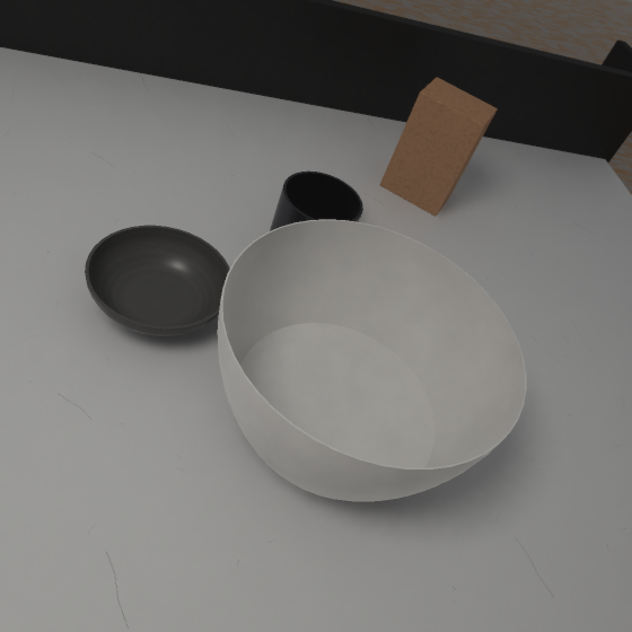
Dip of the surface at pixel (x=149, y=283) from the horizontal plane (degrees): 0
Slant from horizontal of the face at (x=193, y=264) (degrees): 45
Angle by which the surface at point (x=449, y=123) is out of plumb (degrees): 0
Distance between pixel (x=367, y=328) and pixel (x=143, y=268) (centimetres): 23.6
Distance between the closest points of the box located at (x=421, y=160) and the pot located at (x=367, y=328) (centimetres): 23.8
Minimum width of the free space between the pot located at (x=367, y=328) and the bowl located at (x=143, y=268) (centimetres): 1.9
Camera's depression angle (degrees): 45
